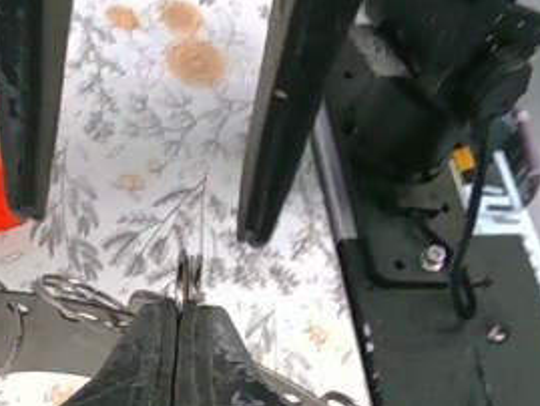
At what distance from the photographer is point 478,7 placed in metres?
0.410

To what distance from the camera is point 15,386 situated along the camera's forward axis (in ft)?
1.262

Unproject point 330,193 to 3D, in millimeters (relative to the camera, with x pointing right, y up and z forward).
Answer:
(34, 5, 513)

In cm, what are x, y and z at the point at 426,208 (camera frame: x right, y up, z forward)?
(8.9, -0.3, 50.7)

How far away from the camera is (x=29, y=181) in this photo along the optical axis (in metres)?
0.138

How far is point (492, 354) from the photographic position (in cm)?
47.6

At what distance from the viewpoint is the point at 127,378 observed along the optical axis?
0.102m

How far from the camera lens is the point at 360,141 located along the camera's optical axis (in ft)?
1.691

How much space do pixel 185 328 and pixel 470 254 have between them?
40.8 centimetres

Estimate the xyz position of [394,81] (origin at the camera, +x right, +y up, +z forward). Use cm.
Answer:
(6.6, 6.6, 47.9)

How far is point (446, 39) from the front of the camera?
42.3 centimetres

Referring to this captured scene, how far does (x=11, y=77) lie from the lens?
0.128 m

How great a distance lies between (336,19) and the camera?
0.126 meters

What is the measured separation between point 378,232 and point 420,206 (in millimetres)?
33
